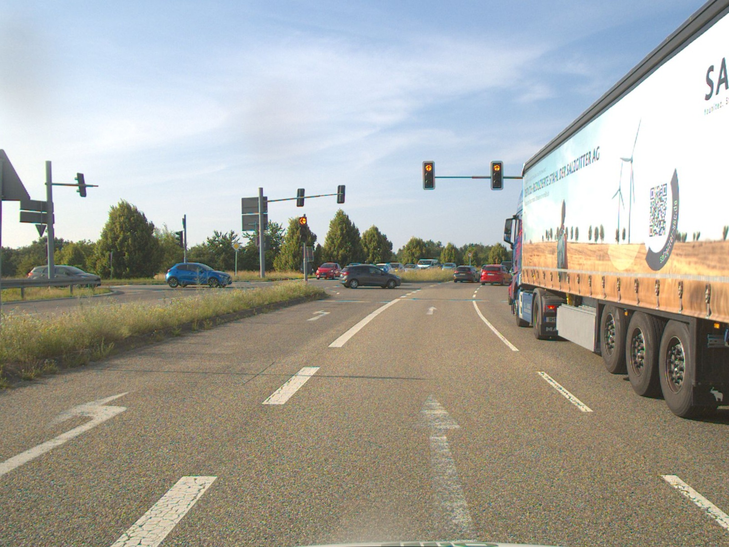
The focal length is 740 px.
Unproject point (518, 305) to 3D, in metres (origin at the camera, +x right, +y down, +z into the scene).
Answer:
(4.12, 0.82, 19.58)

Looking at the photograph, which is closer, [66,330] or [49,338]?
[49,338]

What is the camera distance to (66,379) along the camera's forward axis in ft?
32.7

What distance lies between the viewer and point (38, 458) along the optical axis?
5930mm

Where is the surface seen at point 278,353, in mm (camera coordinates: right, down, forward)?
(-1502, 1328, 12963)

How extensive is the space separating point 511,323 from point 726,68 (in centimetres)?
1405

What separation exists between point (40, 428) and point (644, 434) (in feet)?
18.4

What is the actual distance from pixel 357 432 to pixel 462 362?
5336 mm

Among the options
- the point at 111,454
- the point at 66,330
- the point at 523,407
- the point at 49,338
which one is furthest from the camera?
the point at 66,330

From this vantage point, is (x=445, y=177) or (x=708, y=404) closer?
(x=708, y=404)

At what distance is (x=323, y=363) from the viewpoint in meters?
11.6

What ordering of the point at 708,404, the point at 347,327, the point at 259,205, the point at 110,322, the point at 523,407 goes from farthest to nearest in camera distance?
the point at 259,205 → the point at 347,327 → the point at 110,322 → the point at 523,407 → the point at 708,404

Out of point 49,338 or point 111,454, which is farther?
point 49,338

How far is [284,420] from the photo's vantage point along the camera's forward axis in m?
7.41

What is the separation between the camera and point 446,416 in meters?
7.58

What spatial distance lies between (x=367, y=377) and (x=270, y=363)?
6.88 feet

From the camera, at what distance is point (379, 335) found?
1661 cm

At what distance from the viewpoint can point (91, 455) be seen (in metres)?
5.94

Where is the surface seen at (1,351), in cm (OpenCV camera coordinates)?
(-487, 100, 1015)

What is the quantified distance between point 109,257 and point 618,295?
67.8 meters

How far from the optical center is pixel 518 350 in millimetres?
13617

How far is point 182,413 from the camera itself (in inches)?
300

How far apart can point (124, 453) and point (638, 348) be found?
248 inches
